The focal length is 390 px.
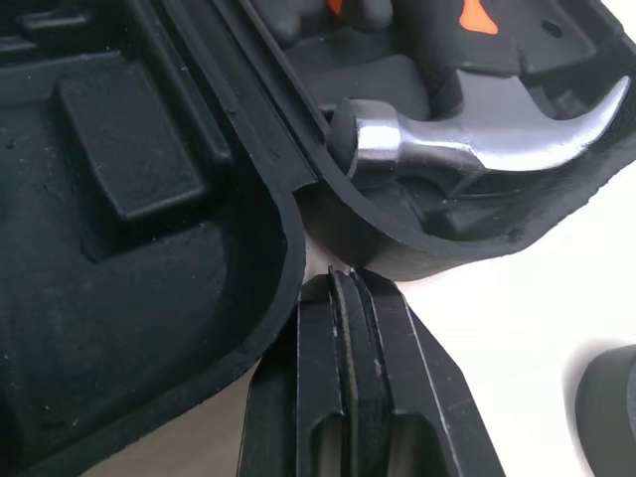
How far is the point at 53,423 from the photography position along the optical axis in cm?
7.9

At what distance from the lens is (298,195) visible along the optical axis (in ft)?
0.303

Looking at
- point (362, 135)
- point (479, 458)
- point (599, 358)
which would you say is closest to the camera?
point (479, 458)

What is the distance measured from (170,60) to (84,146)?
0.099 feet

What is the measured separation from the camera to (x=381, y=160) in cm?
9.9

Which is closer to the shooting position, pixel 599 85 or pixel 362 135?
pixel 362 135

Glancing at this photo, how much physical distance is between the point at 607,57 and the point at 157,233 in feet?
0.534

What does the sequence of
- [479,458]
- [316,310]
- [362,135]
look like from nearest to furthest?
1. [479,458]
2. [316,310]
3. [362,135]

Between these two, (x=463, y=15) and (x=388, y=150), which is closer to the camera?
(x=388, y=150)

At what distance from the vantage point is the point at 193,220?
0.099 meters

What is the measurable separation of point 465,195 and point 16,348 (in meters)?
0.116

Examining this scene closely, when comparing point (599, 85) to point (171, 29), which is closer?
point (171, 29)

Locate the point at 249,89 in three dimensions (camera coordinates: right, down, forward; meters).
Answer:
(-0.018, -0.037, 0.098)

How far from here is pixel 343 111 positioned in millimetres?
102

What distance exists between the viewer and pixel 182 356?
8.8 cm

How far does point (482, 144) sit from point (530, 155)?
16 mm

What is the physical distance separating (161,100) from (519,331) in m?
0.123

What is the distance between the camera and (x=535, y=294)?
0.420 feet

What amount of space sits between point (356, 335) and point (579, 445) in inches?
3.57

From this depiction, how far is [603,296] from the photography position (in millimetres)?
134

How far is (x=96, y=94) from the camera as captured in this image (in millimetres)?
98

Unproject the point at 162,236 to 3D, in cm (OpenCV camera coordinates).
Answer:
(-4.0, -0.1, 9.8)

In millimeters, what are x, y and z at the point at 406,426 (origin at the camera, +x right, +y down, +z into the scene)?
(12, 27, 56)
